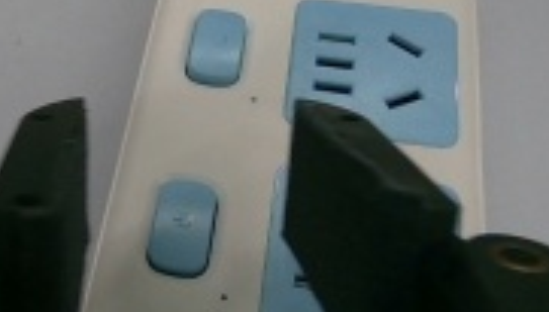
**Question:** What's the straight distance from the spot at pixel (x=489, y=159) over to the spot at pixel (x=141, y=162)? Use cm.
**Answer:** 8.7 centimetres

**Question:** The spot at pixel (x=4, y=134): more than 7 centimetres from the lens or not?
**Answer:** Yep

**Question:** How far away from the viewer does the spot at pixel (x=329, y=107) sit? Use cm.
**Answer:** 10.1 centimetres

